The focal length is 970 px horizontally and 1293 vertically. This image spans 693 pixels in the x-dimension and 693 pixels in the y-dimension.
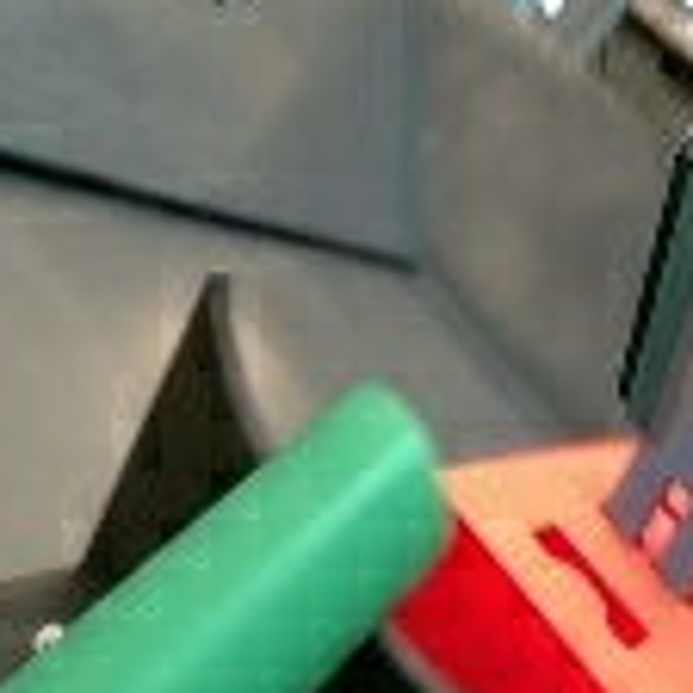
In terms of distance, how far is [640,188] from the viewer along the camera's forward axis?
61.0 centimetres

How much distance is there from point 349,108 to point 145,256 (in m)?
0.23

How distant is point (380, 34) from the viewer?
654mm

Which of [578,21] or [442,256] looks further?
[578,21]

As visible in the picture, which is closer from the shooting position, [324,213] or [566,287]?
[324,213]

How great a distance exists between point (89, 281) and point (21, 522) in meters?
0.13

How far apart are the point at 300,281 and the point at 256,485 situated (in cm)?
33.6

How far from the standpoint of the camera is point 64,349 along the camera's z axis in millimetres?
325

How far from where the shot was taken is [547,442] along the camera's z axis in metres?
0.58

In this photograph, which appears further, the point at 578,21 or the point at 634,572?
the point at 578,21

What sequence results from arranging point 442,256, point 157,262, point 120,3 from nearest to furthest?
1. point 157,262
2. point 120,3
3. point 442,256

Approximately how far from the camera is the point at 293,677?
0.17 meters

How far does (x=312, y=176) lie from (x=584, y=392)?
0.660 ft

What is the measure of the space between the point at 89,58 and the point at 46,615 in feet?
0.82

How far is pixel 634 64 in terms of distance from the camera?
1.99 metres

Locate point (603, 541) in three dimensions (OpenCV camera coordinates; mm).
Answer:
(94, 53, 349)

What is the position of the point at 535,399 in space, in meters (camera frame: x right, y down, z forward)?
(0.123, 0.025, 0.624)

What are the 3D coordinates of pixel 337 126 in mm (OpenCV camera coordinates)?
(-5, -102, 597)

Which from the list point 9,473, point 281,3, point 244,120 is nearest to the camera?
point 9,473

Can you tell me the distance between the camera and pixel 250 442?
0.22 m

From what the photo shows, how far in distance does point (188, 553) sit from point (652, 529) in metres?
0.27

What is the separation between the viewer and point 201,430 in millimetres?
226

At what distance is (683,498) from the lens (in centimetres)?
42.1
